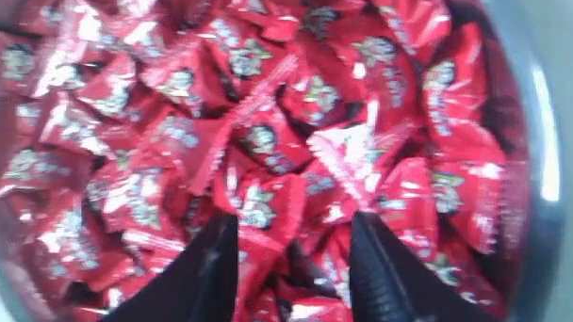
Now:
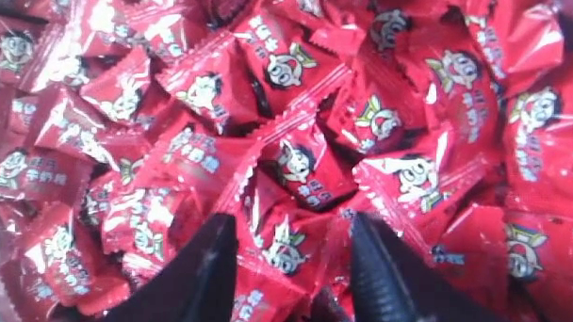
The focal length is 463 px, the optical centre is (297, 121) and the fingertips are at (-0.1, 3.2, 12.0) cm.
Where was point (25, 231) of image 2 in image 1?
[38, 218]
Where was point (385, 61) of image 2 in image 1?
[323, 48]
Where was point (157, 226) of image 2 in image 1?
[151, 199]
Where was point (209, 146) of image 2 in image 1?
[188, 126]
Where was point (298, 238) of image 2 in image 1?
[268, 195]
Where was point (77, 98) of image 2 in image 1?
[74, 99]
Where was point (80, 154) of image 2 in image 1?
[80, 149]
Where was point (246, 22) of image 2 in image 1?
[209, 24]
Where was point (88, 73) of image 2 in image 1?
[82, 78]
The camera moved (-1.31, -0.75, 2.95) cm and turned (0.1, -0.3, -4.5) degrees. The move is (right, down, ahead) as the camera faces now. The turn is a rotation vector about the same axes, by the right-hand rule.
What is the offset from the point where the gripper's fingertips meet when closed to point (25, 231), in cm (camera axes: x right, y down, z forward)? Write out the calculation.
Same point in image 1: (38, 218)
Lens distortion: small
Without the rotation = (38, 218) rotated by (-0.1, 0.3, 4.5) degrees = (34, 198)
Disparity in y = 198 - 231 = -33 px
Pixels from centre = 198 - 121 = 77 px
Depth = (focal length · move down - pixels from centre · move ahead) / disparity = (463 · (-0.75) - 77 · 2.95) / (-33) = (-347.25 - 227.15) / (-33) = -574.4 / (-33) = 17.4 cm
Right of the camera = (x - centre x) · depth / focal length = (25 - 297) · 17.4 / 463 = -10.2 cm
Down from the camera = (y - centre y) · depth / focal length = (231 - 121) · 17.4 / 463 = 4.1 cm
From the fingertips = (right, down, depth) - fingertips = (-10.2, 4.1, 17.4) - (-0.1, 3.2, 12.0) = (-10.1, 0.9, 5.4) cm
Would the fingertips close on that exact spot? no
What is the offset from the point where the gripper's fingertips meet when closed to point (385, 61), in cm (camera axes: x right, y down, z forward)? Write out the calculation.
Same point in image 1: (323, 48)
Lens distortion: small
Without the rotation = (323, 48) rotated by (-0.1, 0.3, 4.5) degrees = (331, 51)
Disparity in x = 331 - 385 = -54 px
Pixels from centre = 331 - 297 = 34 px
Depth = (focal length · move right - pixels from centre · move ahead) / disparity = (463 · (-1.31) - 34 · 2.95) / (-54) = (-606.53 - 100.3) / (-54) = -706.83 / (-54) = 13.1 cm
Right of the camera = (x - centre x) · depth / focal length = (385 - 297) · 13.1 / 463 = 2.5 cm
Down from the camera = (y - centre y) · depth / focal length = (61 - 121) · 13.1 / 463 = -1.7 cm
From the fingertips = (right, down, depth) - fingertips = (2.5, -1.7, 13.1) - (-0.1, 3.2, 12.0) = (2.6, -4.9, 1.1) cm
Would the fingertips close on that exact spot? no
